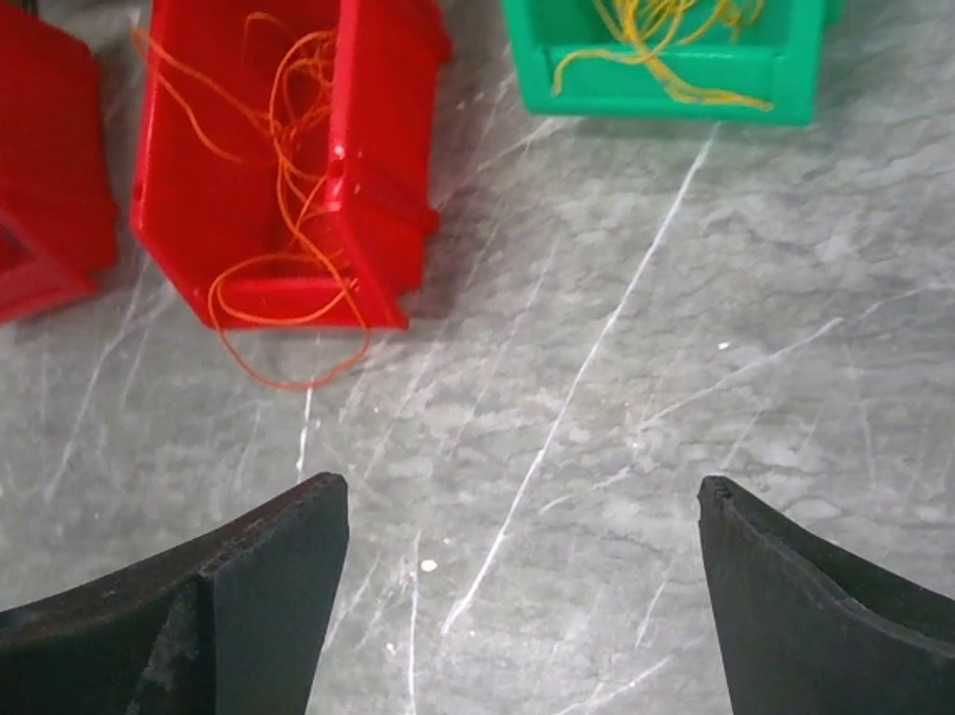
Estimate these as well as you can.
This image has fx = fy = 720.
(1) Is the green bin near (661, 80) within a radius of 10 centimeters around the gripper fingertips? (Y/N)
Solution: N
